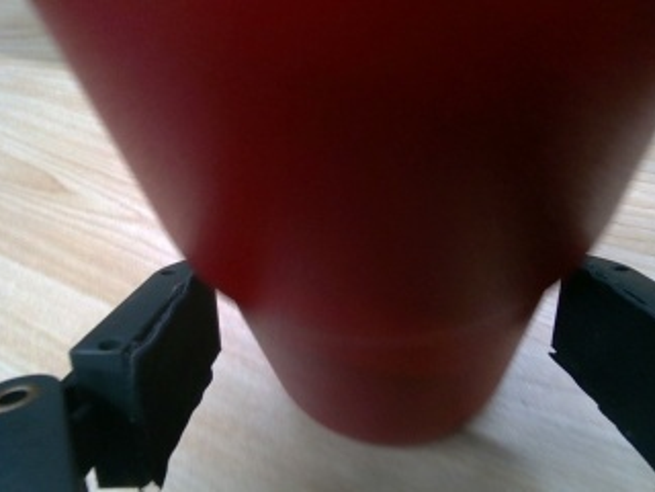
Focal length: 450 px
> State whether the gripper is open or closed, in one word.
Open
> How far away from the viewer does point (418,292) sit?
Roughly 0.065m.
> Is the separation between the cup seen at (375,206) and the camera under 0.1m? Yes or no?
Yes.
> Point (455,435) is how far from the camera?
Roughly 0.120m.
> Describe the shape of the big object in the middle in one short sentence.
It is round and tapered, getting narrower toward the lower part of the photo.
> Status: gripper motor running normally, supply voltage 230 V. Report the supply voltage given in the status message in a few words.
230 V
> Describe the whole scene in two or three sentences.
A dark red, cup-like object fills most of the view, with a black gripper finger on either side of it. Beneath it is a pale surface with a wood-grain pattern.
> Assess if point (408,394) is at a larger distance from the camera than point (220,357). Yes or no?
No.
